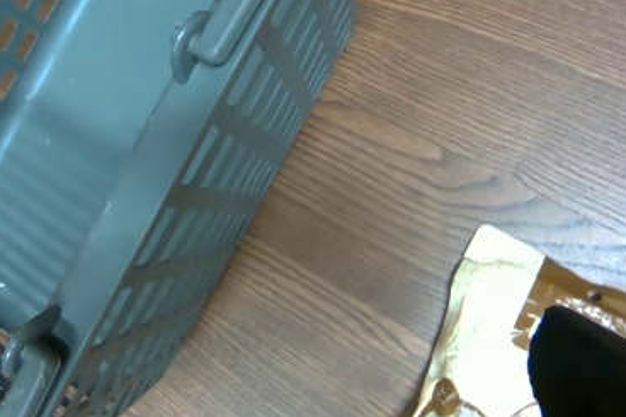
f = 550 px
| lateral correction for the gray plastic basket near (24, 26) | left |
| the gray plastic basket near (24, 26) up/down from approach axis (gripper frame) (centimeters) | down: 3.9 |
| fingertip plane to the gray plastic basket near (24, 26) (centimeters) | 36.4 |
